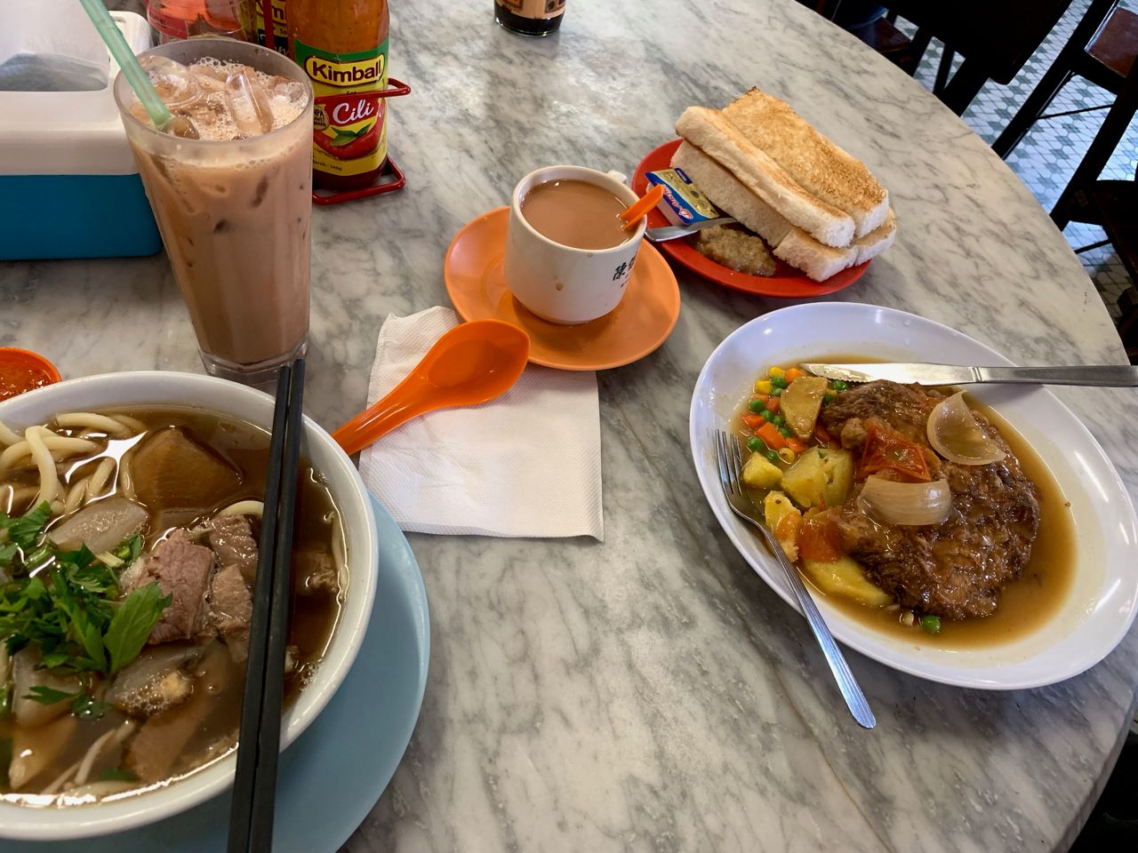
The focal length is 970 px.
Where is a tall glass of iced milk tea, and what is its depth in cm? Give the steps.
Pixel: (231, 195)
Endpoints: (204, 37), (259, 382)
Size in pixels = √((259 - 204)² + (382 - 37)²) = 349 px
True size ≈ 15.2 cm
Depth = focal length · true size / size in pixels = 970 · 15.2 / 349 = 42.2 cm
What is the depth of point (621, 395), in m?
0.55
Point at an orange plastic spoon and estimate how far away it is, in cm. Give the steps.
Pixel: (446, 378)
Endpoints: (337, 441), (524, 333)
Size in pixels = √((524 - 337)² + (441 - 333)²) = 216 px
True size ≈ 11.3 cm
Depth = focal length · true size / size in pixels = 970 · 11.3 / 216 = 50.7 cm
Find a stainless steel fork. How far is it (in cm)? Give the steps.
Pixel: (796, 583)
Endpoints: (714, 433), (870, 728)
Size in pixels = √((870 - 714)² + (728 - 433)²) = 334 px
True size ≈ 16.3 cm
Depth = focal length · true size / size in pixels = 970 · 16.3 / 334 = 47.3 cm
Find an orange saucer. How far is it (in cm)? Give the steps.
Pixel: (559, 339)
Endpoints: (443, 267), (669, 334)
Size in pixels = √((669 - 443)² + (334 - 267)²) = 236 px
True size ≈ 13.8 cm
Depth = focal length · true size / size in pixels = 970 · 13.8 / 236 = 56.7 cm
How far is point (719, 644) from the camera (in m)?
0.46
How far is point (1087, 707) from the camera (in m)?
0.47
